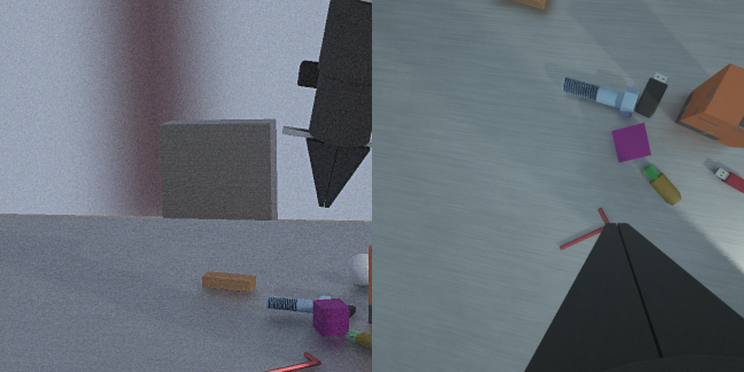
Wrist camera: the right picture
- distance from camera to the cube located at (631, 142), in mm? No need to be exact.
- The cube located at (631, 142) sits about 228 millimetres away.
- How far is the bolt located at (603, 95) from where the picture was taken, in mm? No need to be exact.
- About 238 millimetres.
- Give me the direct distance from the bolt located at (603, 95) to the cube located at (631, 142). Use mm. No need to be exact.
- About 56 millimetres apart.
- Estimate the camera's range to the plug located at (663, 185). Use mm. No need to be exact.
- Somewhere near 246 millimetres.
- What's the straight distance from the plug located at (663, 185) over to the hex key located at (589, 234), in mm? No need to be exact.
- Roughly 101 millimetres in a straight line.
- Give the 3D distance separating the spot at pixel (467, 11) and the spot at pixel (564, 29). Use mm. No need to be exact.
- I get 114 millimetres.
